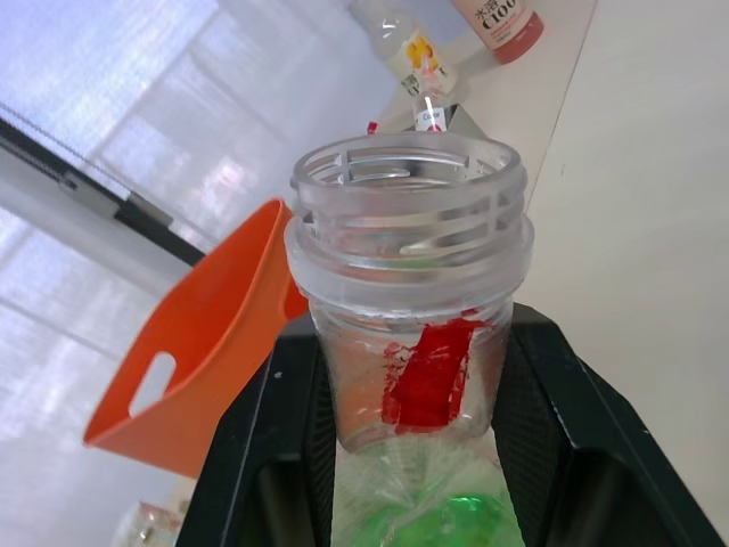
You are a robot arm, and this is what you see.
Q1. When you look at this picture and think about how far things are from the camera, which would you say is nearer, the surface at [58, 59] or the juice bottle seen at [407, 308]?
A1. The nearer to the camera, of the surface at [58, 59] and the juice bottle seen at [407, 308], is the juice bottle seen at [407, 308].

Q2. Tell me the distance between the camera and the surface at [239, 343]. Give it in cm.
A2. The distance between the lens and the surface at [239, 343] is 27.1 centimeters.

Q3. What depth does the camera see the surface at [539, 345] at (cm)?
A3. The distance from the camera to the surface at [539, 345] is 6.9 centimeters.

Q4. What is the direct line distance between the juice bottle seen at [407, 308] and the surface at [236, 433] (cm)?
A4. Measured point to point, the juice bottle seen at [407, 308] and the surface at [236, 433] are 2.9 centimeters apart.

